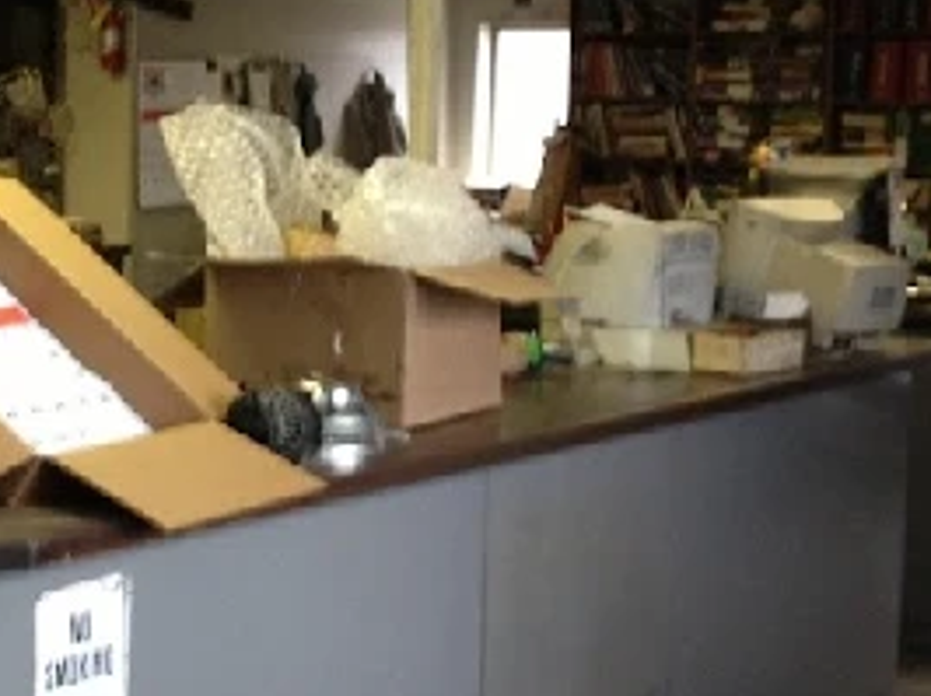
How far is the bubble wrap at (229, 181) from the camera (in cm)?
438.3
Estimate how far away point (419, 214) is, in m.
4.273
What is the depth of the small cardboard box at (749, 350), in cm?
513.3
